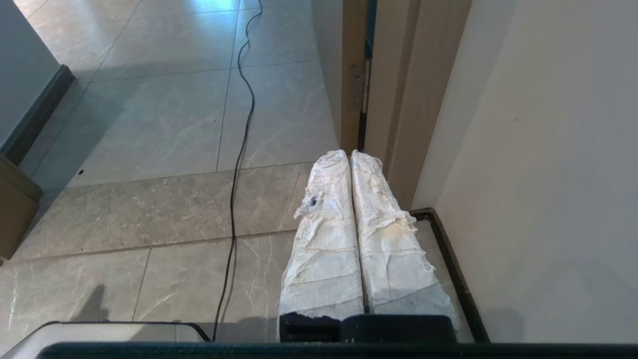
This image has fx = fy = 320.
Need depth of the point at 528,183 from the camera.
52.8 cm from the camera.

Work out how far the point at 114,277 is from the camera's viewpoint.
Somewhere near 80.7 cm.

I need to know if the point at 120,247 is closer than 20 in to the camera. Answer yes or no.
no

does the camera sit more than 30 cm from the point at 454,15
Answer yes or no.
yes

